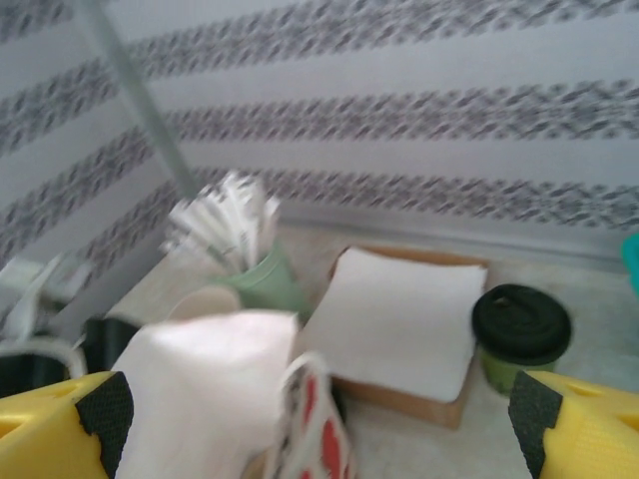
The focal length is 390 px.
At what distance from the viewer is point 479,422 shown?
41.8cm

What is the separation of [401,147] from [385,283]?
21.1cm

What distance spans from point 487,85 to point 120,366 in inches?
19.30

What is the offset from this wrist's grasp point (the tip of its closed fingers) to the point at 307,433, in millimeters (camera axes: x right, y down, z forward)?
(-8, 82, 147)

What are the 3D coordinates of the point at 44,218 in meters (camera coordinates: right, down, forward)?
(-0.480, -0.045, 0.677)

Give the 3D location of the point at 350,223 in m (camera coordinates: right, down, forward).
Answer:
(0.060, -0.040, 0.753)

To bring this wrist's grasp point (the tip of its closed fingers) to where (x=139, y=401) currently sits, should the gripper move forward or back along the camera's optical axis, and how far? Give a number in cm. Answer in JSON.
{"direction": "forward", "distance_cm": 16.0}

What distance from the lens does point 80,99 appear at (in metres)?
0.702

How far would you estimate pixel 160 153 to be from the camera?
0.849m

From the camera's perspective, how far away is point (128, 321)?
0.964ft

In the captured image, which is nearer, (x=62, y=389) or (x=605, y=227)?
(x=62, y=389)

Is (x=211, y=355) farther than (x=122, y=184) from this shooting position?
No

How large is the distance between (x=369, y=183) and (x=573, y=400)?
0.613 metres

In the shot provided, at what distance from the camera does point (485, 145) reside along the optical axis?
0.531 metres

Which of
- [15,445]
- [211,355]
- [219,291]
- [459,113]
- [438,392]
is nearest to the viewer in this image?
[15,445]

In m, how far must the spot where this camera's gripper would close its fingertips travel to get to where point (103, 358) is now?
0.239

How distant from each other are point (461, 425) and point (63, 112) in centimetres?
78.3

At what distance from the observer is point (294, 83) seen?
61.2cm

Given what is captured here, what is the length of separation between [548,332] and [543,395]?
30.8 centimetres

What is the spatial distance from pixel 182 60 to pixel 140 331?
585mm

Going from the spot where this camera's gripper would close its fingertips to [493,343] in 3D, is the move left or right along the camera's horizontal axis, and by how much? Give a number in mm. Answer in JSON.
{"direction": "right", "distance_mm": 159}

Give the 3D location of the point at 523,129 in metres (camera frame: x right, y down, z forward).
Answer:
(0.258, -0.145, 0.493)

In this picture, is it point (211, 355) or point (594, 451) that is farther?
point (211, 355)

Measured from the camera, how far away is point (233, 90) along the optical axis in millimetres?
680

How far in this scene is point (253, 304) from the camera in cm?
49.5

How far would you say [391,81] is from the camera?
21.08 inches

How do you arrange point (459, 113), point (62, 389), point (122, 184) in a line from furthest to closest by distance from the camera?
point (122, 184)
point (459, 113)
point (62, 389)
